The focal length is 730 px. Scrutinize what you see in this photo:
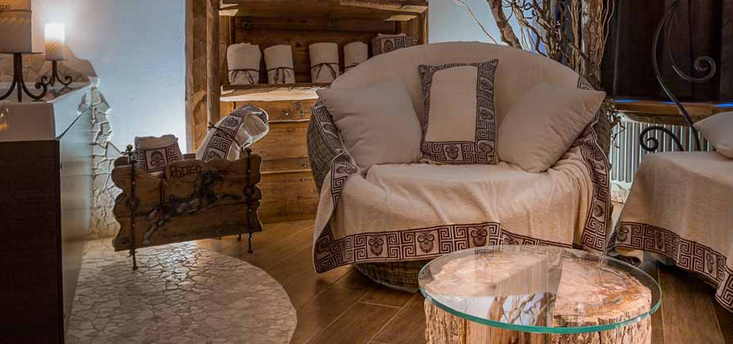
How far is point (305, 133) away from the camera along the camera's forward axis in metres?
4.11

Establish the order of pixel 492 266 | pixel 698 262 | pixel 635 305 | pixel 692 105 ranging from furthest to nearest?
1. pixel 692 105
2. pixel 698 262
3. pixel 492 266
4. pixel 635 305

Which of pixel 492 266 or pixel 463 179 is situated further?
pixel 463 179

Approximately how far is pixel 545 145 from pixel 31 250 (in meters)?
1.83

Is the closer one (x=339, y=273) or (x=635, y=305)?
(x=635, y=305)

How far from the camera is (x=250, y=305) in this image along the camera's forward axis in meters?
2.57

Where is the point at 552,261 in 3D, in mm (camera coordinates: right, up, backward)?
(508, -242, -1948)

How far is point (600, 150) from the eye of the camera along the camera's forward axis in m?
2.77

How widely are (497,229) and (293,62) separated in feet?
6.58

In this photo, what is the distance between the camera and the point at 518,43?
3.91m

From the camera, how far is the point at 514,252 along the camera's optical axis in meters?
2.07

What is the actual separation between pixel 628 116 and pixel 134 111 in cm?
269

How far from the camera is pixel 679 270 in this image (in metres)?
2.85

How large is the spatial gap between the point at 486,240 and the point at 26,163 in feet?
4.86

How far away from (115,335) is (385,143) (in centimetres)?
125

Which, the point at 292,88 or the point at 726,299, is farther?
the point at 292,88

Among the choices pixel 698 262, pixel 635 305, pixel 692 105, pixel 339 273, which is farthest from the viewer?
pixel 692 105

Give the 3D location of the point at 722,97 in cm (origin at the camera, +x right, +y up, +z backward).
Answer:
(180, 38, -357)

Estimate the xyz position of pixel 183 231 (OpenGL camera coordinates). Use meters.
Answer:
(-0.76, -0.25, -3.12)

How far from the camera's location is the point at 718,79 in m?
3.75

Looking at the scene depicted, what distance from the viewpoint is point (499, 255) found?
80.2 inches

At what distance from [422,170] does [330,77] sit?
139 centimetres

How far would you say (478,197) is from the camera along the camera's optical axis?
2.56m
